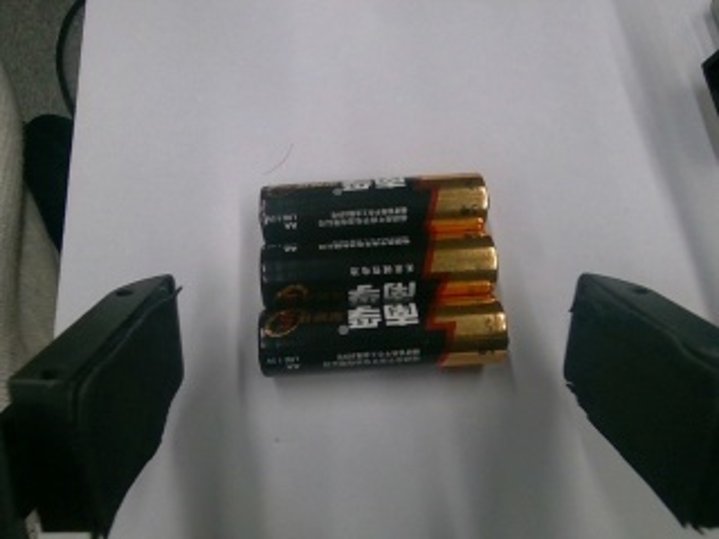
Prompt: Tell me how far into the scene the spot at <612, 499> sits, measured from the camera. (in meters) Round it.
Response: 0.10

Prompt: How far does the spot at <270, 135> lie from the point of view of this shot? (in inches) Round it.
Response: 5

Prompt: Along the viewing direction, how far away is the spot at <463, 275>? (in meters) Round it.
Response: 0.10

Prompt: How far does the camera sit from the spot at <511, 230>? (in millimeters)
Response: 119

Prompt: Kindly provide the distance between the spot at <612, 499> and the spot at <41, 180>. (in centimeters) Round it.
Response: 23

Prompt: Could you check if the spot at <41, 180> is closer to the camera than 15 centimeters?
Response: no

